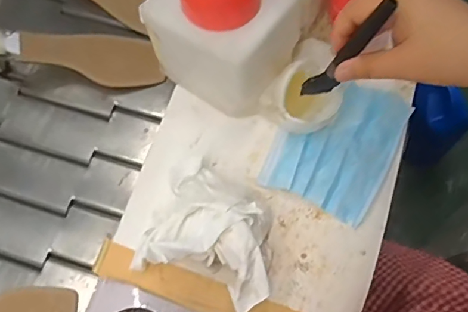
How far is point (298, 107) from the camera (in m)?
0.443
